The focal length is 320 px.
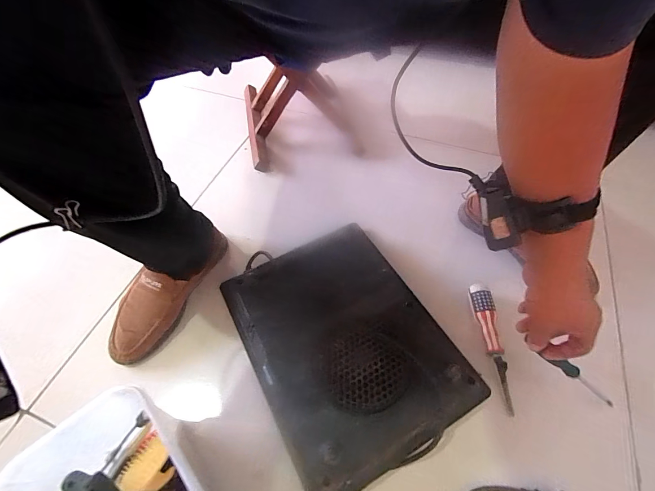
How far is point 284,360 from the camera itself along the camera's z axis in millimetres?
443

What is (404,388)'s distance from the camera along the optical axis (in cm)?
42.2

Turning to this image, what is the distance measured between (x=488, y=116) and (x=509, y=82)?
51.0 centimetres

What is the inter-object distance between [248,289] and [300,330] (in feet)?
0.365

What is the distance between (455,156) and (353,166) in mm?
255

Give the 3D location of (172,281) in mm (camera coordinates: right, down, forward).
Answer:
(-241, 57, 499)

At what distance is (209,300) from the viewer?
0.558 m

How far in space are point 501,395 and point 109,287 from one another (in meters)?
0.650

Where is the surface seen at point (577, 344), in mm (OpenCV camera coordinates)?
(302, 120, 387)

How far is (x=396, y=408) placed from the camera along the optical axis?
1.349 feet

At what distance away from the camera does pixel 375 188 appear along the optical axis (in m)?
0.793

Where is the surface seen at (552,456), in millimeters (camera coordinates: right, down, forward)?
(292, 274, 416)

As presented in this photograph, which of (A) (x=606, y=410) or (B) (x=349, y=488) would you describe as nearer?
(B) (x=349, y=488)

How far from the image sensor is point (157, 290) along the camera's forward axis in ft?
1.638

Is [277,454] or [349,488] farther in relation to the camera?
[277,454]

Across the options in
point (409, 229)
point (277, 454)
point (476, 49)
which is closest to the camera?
point (476, 49)

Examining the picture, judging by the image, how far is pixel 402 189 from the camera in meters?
0.774

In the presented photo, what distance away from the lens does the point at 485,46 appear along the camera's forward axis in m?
0.324

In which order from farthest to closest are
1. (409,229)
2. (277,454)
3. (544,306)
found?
(409,229), (277,454), (544,306)

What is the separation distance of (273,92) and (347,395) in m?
0.692

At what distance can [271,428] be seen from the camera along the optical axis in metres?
0.439

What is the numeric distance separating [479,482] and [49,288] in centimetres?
66.8
